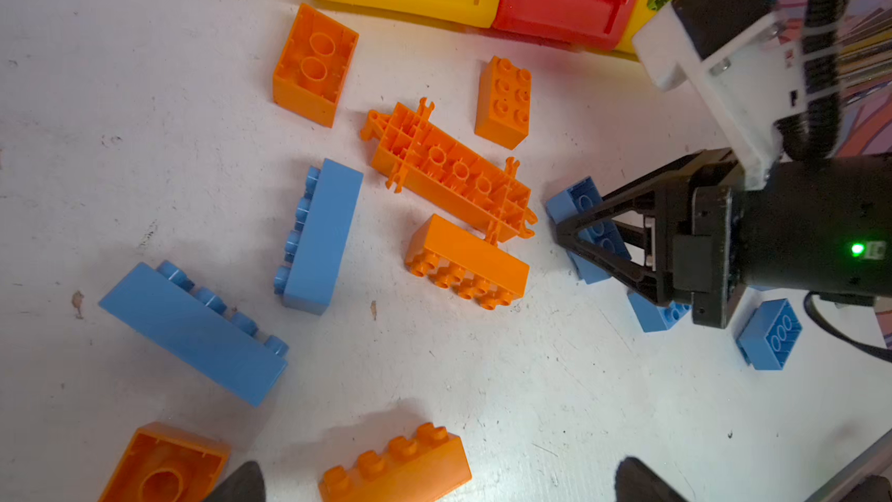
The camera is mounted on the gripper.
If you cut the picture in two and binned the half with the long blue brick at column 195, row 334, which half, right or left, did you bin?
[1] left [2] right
[1] left
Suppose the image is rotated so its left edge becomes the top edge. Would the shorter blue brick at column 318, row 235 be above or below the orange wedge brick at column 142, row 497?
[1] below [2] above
[1] below
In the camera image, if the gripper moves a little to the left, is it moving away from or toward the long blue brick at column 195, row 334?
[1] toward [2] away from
[1] toward
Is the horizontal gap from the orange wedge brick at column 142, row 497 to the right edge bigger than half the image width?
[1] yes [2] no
[1] yes
